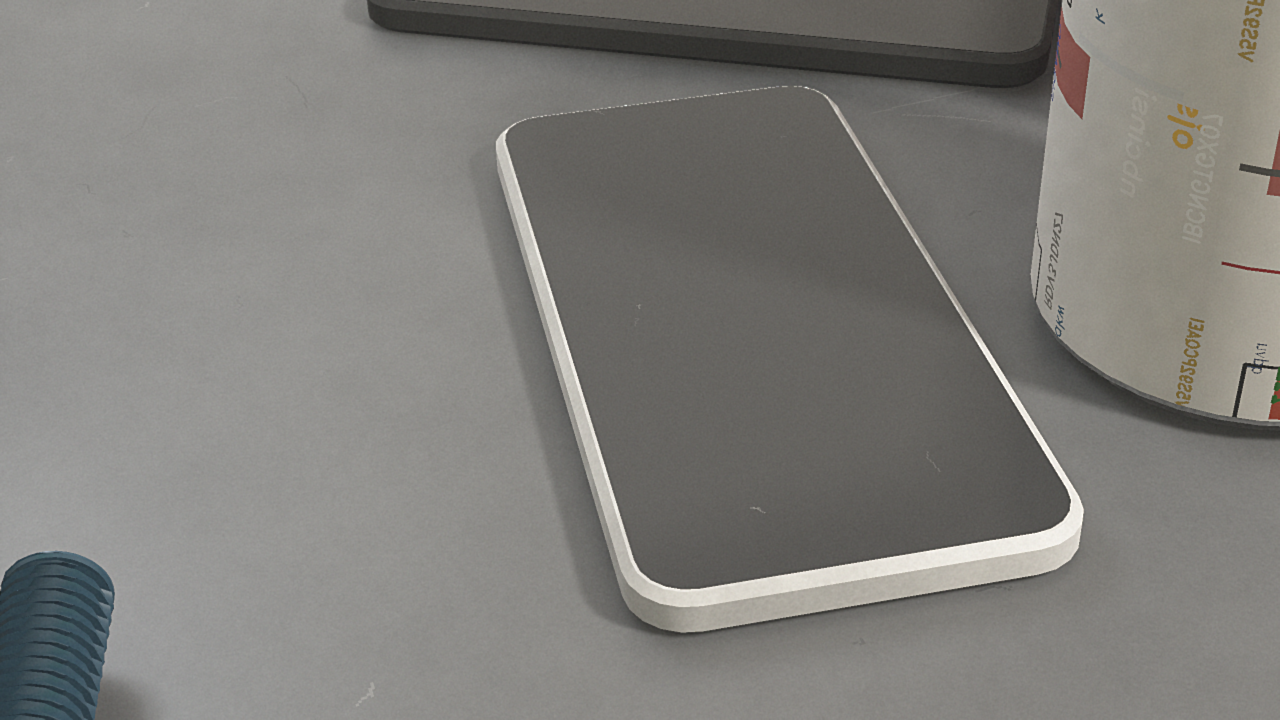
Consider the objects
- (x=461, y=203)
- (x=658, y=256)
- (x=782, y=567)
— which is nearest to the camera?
(x=782, y=567)

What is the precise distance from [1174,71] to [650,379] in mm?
95

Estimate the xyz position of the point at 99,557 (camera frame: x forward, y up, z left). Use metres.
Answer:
(0.287, -0.030, 0.083)

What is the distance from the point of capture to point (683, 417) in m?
0.297

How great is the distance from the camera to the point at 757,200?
350 millimetres

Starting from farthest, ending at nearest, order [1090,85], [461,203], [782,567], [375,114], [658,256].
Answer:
[375,114] → [461,203] → [658,256] → [1090,85] → [782,567]

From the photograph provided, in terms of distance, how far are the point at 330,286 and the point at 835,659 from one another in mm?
130

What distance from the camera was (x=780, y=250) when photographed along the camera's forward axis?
0.336 metres

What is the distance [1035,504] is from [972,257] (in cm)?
8.0

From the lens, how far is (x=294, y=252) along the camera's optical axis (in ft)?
1.165

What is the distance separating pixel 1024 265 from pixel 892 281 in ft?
0.106

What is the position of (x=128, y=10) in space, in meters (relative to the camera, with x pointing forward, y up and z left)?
(0.443, 0.083, 0.122)

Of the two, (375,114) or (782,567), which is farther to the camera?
(375,114)

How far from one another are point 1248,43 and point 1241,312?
0.148ft

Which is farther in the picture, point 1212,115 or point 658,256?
point 658,256

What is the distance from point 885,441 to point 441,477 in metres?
0.071

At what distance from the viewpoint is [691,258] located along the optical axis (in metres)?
0.335

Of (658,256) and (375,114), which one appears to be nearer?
(658,256)

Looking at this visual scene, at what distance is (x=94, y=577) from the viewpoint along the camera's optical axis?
259mm

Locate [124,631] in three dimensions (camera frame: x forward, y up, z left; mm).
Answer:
(273, -40, 76)

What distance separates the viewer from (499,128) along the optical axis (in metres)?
0.392

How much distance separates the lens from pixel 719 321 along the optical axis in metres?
0.319

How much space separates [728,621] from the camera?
10.55 inches
